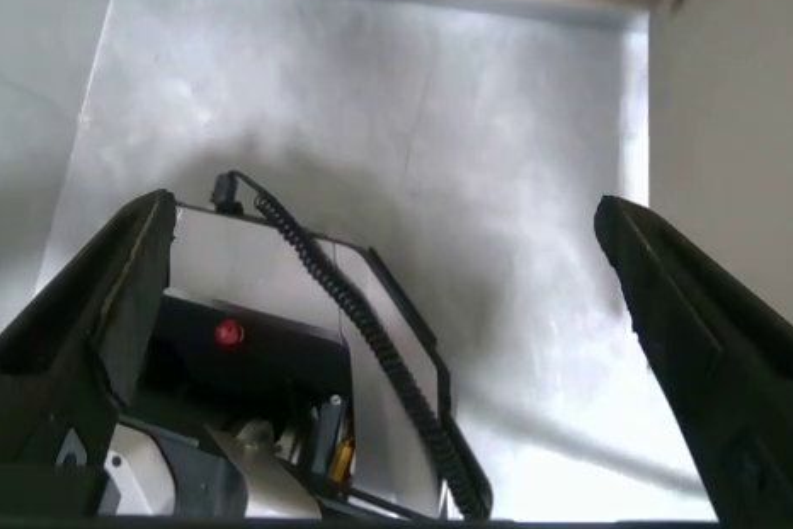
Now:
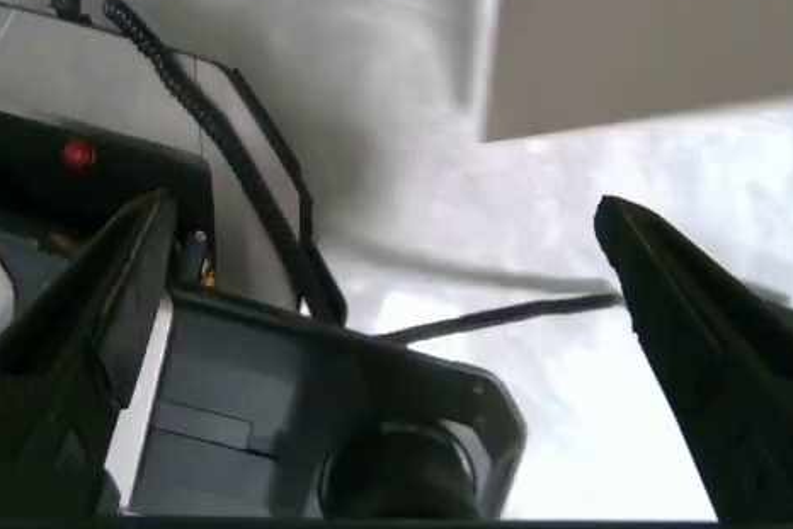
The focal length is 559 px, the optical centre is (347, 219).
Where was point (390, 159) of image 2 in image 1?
[528, 320]
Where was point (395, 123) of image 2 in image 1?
[532, 283]
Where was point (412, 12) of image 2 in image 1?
[543, 174]
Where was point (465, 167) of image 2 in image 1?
[611, 329]
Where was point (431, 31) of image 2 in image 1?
[564, 191]
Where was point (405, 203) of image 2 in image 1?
[547, 366]
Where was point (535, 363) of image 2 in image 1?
out of view
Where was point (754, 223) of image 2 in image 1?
out of view
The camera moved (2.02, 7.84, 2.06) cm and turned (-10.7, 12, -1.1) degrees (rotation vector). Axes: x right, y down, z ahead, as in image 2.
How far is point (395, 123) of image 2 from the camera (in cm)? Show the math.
In image 1: (532, 283)
Lens distortion: small
Without the rotation = (532, 283) rotated by (10.7, -12, 1.1) degrees = (408, 180)
Disparity in y = 180 − 123 = 57 px
Pixels from centre = 180 − 219 = -39 px
Depth = (focal length × move down − pixels from centre × move ahead) / disparity = (559 × 7.84 − (-39) × 2.06) / 57 = (4382.56 − (-80.34)) / 57 = 4462.9 / 57 = 78.3 cm
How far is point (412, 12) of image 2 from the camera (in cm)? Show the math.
In image 1: (543, 174)
Lens distortion: small
Without the rotation = (543, 174) rotated by (10.7, -12, 1.1) degrees = (424, 73)
Disparity in y = 73 − 12 = 61 px
Pixels from centre = 73 − 219 = -146 px
Depth = (focal length × move down − pixels from centre × move ahead) / disparity = (559 × 7.84 − (-146) × 2.06) / 61 = (4382.56 − (-300.76)) / 61 = 4683.32 / 61 = 76.8 cm
